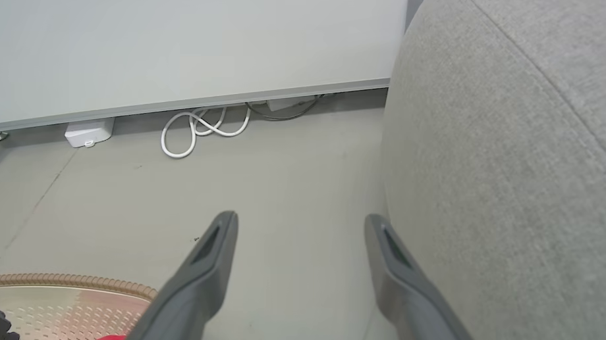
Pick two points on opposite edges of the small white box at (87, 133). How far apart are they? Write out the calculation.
Physical size ≈ 9.9 cm
Edges: (64, 136), (111, 131)
Size in the image = √((111 - 64)² + (136 - 131)²) = 47 px
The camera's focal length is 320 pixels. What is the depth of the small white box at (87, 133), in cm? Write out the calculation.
Distance = focal length × physical size / size in the image = 320 × 9.9 / 47 = 67.4 cm
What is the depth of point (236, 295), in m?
0.454
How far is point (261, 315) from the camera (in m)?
0.433
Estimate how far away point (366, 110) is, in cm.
70.5
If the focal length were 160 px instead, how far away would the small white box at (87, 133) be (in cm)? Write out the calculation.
Distance = focal length × physical size / size in the image = 160 × 9.9 / 47 = 33.7 cm
